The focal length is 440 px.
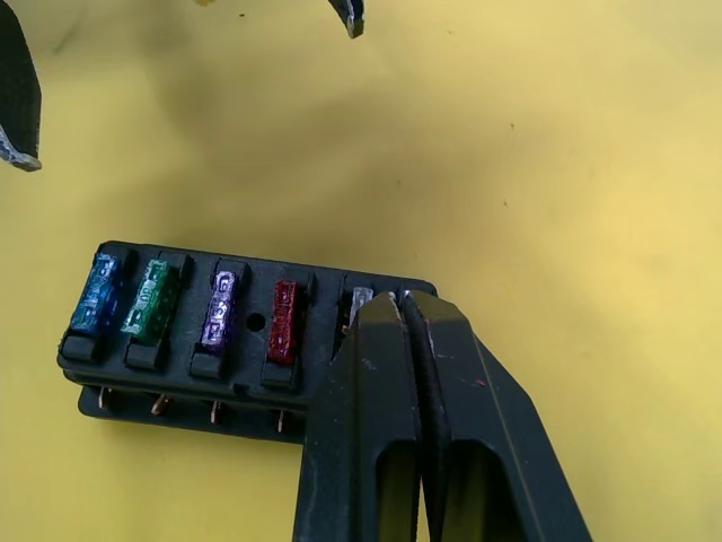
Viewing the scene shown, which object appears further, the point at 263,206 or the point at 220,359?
the point at 263,206

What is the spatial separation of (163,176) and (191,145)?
16mm

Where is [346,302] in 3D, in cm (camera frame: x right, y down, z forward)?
(-0.4, 0.9, 11.7)

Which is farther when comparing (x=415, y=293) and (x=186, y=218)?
(x=186, y=218)

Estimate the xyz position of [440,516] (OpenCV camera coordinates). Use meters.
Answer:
(0.011, 0.035, 0.063)

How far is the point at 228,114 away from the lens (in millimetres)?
168

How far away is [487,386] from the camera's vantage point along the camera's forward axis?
0.066 m

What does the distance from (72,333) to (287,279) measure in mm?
52

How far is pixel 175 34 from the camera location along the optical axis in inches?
7.33

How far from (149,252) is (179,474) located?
0.060m

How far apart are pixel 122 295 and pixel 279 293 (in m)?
0.041

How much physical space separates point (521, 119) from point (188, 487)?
0.538 ft

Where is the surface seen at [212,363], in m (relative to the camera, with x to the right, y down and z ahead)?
(-0.034, 0.022, 0.104)

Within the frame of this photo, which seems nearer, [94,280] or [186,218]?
[94,280]

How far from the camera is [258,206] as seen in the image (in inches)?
5.99

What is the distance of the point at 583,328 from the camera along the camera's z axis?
134mm

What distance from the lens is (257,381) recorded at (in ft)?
0.347

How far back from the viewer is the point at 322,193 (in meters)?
0.154

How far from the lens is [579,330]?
13.4 centimetres

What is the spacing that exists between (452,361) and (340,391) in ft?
0.060

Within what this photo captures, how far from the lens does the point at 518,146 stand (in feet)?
0.535
